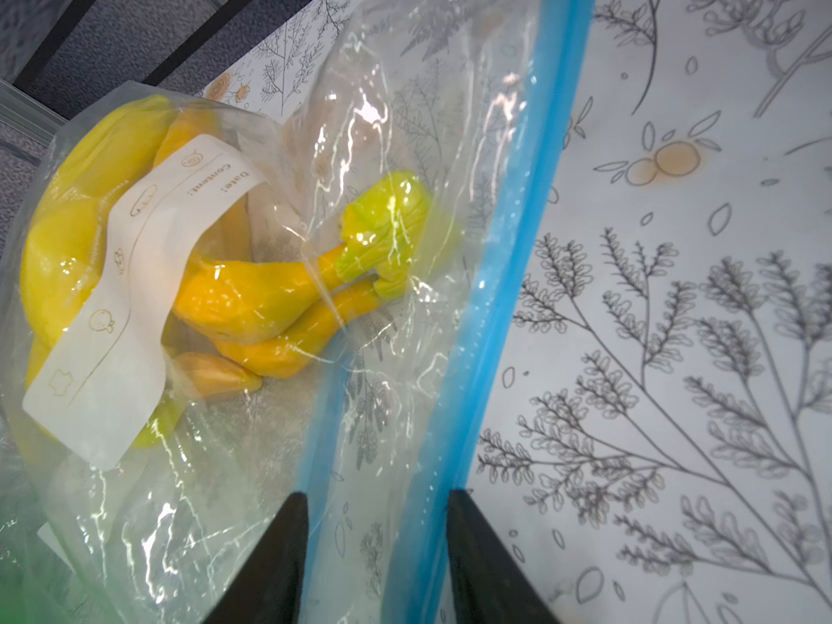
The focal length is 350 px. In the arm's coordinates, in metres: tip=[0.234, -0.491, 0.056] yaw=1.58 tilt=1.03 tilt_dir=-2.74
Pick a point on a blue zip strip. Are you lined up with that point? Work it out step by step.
Blue zip strip: at (414, 586)
Where the gripper would land, going straight down: (432, 501)
Error right in the image ≈ -0.009 m
Error up in the image ≈ -0.024 m
Image right, in the arm's axes = (cos(yaw), sin(yaw)) = (cos(1.58), sin(1.58)) = (-0.009, 1.000)
Image up, in the arm's axes = (-sin(yaw), cos(yaw)) = (-1.000, -0.009)
Move = error right * image right + error up * image up = -0.009 * (-0.009, 1.000) + (-0.024) * (-1.000, -0.009) = (0.024, -0.009) m
New position = tip + move = (0.234, -0.491) + (0.024, -0.009) = (0.258, -0.500) m
Length of the move = sqrt(0.024^2 + (-0.009)^2) = 0.026 m
Lined up (within 0.02 m)? 0.026 >= 0.02, so no
